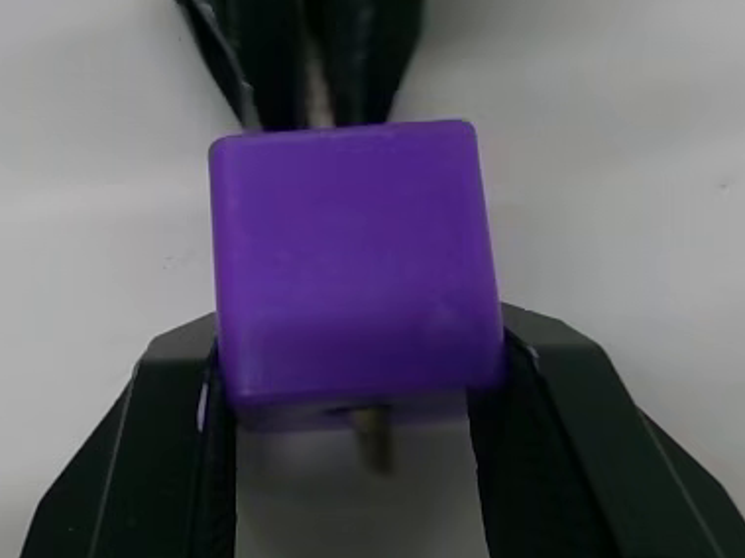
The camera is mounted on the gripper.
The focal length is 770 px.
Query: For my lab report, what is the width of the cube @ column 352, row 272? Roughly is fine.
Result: about 3 cm
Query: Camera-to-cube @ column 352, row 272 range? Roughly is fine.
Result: about 8 cm
